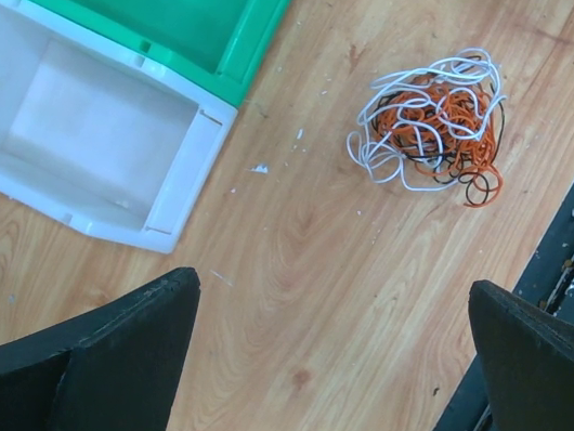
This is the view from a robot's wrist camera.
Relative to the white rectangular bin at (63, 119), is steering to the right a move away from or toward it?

Away from

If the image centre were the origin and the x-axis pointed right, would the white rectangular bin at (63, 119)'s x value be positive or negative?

Negative

